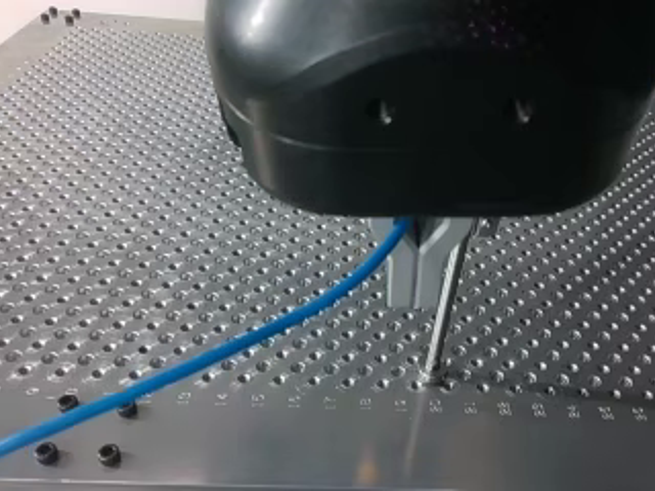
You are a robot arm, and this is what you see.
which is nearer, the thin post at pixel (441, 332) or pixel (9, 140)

thin post at pixel (441, 332)

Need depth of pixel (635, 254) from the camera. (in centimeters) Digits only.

48.2

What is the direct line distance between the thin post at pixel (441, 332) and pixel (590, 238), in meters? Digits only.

0.221

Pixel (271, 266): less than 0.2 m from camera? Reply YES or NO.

NO

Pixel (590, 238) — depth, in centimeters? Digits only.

49.6

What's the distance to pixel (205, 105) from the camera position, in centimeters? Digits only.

65.9

